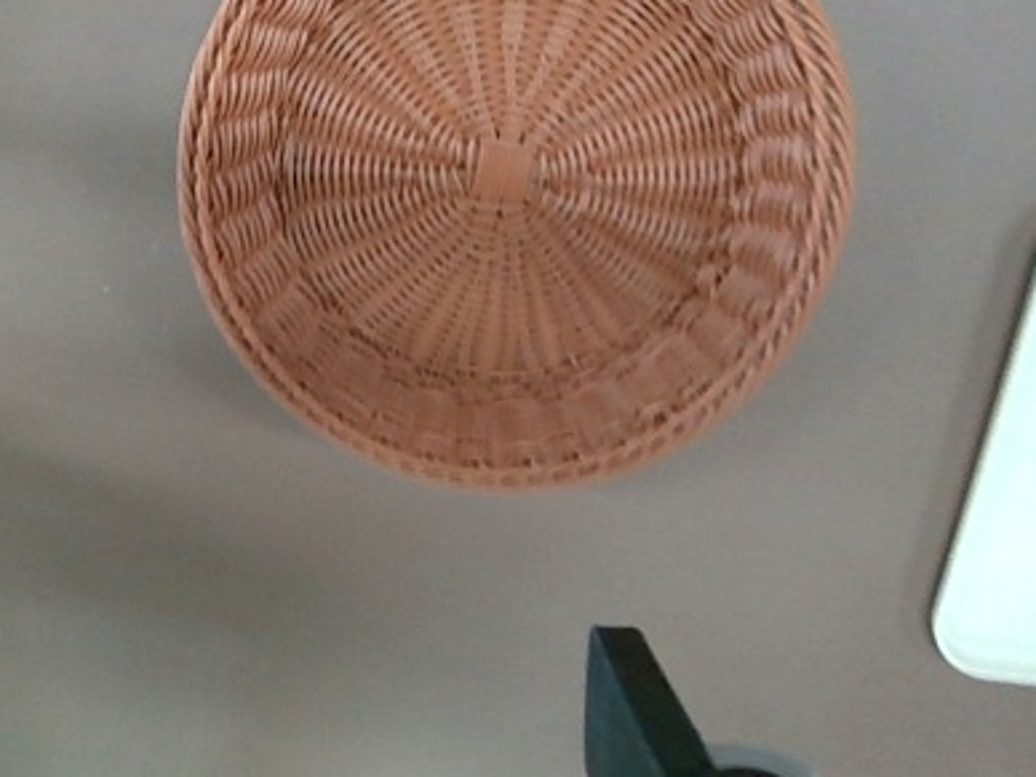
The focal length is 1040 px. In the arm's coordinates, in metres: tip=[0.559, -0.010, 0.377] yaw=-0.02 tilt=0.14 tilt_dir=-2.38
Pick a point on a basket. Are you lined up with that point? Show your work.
Basket: at (519, 148)
Where the gripper would land: (412, 226)
Offset right in the picture: about 0.050 m
Offset up in the picture: about 0.038 m
Picture right, in the arm's axes = (cos(yaw), sin(yaw)) = (cos(-0.02), sin(-0.02)) = (1.000, -0.020)
Picture up, in the arm's axes = (-sin(yaw), cos(yaw)) = (0.020, 1.000)
Move = offset right * picture right + offset up * picture up = 0.050 * (1.000, -0.020) + 0.038 * (0.020, 1.000) = (0.051, 0.037) m
Goal = tip + move = (0.559, -0.010) + (0.051, 0.037) = (0.610, 0.027) m
Length of the move = sqrt(0.051^2 + 0.037^2) = 0.063 m
Lined up (within 0.02 m)? 0.063 >= 0.02, so no
